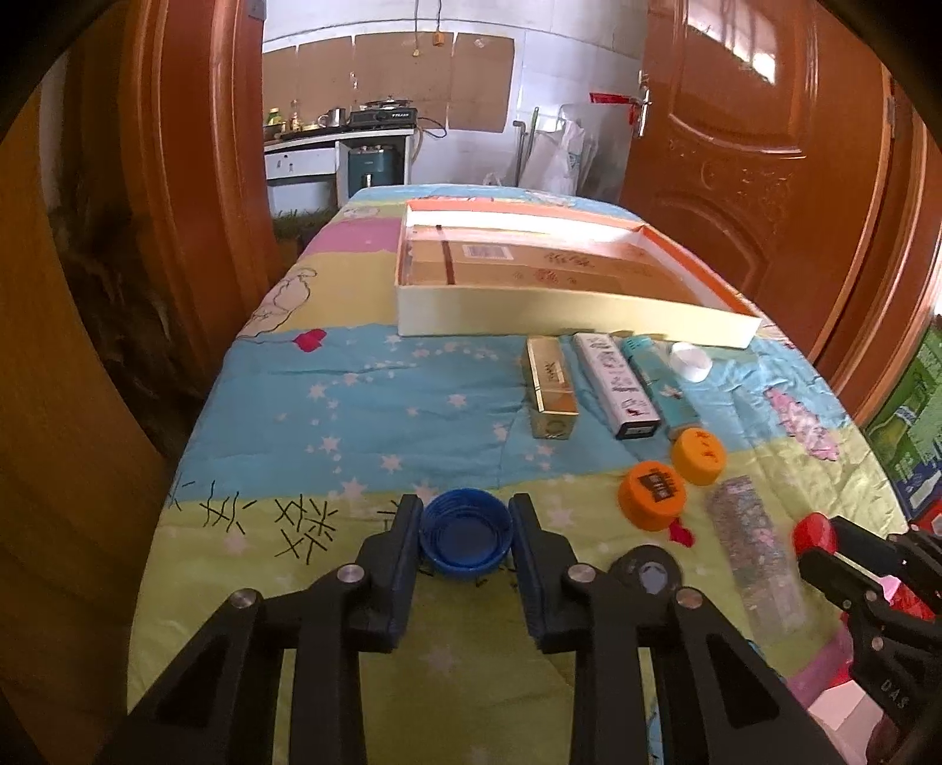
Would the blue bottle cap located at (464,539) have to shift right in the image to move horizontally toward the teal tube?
yes
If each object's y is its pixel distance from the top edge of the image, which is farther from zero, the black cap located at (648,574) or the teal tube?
the black cap
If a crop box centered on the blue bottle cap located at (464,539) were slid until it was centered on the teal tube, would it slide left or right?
right
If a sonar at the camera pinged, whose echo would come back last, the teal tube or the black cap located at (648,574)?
the teal tube
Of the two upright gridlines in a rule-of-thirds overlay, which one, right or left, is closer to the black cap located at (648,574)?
right
